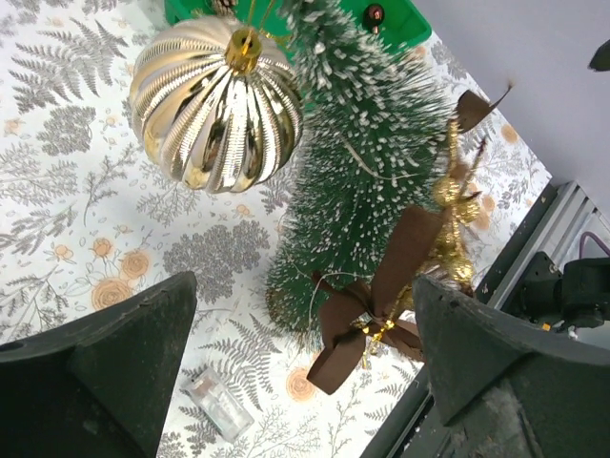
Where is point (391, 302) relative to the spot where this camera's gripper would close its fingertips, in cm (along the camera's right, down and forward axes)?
(4.6, 1.7, 4.3)

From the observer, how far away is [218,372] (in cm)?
41.6

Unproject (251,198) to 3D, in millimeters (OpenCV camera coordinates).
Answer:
(-72, -44, 486)

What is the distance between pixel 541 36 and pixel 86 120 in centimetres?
73.4

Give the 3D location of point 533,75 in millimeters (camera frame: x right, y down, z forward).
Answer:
(424, -293, 687)

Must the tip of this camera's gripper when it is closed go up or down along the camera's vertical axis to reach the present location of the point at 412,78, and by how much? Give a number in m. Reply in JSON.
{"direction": "up", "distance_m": 0.079}

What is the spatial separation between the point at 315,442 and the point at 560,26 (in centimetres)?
74.6

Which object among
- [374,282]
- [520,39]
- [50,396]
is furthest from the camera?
[520,39]

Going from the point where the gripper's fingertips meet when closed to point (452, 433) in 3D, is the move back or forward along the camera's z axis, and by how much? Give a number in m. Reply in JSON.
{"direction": "back", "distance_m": 0.042}

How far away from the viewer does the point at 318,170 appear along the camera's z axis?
19.9 centimetres

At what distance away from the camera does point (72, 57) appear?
449mm

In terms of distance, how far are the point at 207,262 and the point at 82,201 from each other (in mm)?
152

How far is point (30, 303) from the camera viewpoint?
36.8 cm

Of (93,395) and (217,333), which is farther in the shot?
(217,333)

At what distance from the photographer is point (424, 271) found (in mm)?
183

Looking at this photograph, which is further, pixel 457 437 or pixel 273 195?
pixel 273 195

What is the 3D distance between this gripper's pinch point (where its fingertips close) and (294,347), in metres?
0.329

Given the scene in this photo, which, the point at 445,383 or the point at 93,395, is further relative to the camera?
the point at 445,383

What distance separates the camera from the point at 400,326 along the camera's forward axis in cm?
20.0

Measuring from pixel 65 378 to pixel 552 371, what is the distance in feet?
0.288

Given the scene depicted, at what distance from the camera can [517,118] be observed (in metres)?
0.731

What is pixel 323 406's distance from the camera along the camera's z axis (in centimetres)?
44.8

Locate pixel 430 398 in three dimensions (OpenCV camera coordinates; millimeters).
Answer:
(171, 228, 508)

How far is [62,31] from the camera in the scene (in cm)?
45.3

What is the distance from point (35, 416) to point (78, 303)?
37.6 centimetres

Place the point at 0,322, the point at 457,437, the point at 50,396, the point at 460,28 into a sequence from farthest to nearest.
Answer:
the point at 460,28
the point at 0,322
the point at 457,437
the point at 50,396

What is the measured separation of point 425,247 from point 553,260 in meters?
0.634
